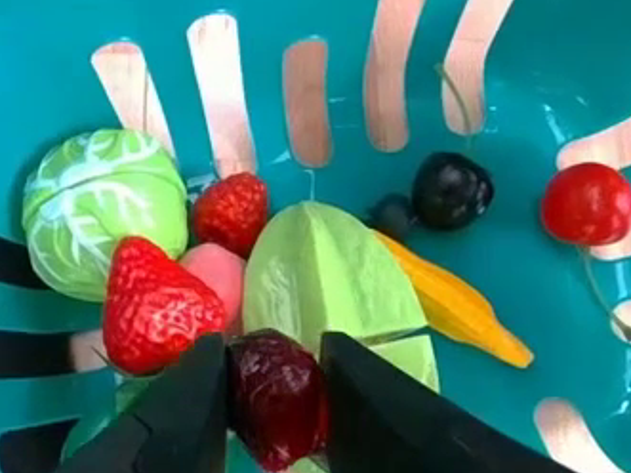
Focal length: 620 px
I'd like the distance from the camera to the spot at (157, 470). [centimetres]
approximately 5.9 centimetres
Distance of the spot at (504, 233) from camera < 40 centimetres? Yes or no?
yes
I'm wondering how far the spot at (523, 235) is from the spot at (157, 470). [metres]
approximately 0.174 metres
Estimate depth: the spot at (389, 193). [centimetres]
approximately 21.1 centimetres
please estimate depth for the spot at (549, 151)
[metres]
approximately 0.216 metres
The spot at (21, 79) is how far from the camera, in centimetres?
approximately 14.6 centimetres
